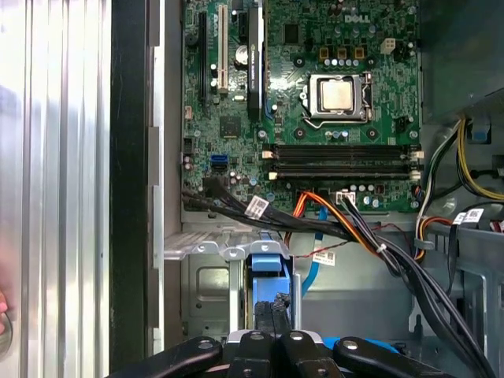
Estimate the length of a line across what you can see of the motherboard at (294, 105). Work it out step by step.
Physical size ≈ 24.3 cm
Opposite edges: (183, 105), (419, 105)
Size in the image = 419 - 183 = 236 px
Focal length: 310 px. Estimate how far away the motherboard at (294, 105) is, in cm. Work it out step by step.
Distance = focal length × physical size / size in the image = 310 × 24.3 / 236 = 31.9 cm
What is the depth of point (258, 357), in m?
0.10
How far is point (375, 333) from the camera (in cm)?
33.4
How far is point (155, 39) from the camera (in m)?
0.17
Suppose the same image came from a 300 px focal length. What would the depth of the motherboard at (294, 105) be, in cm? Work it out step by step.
Distance = focal length × physical size / size in the image = 300 × 24.3 / 236 = 30.9 cm
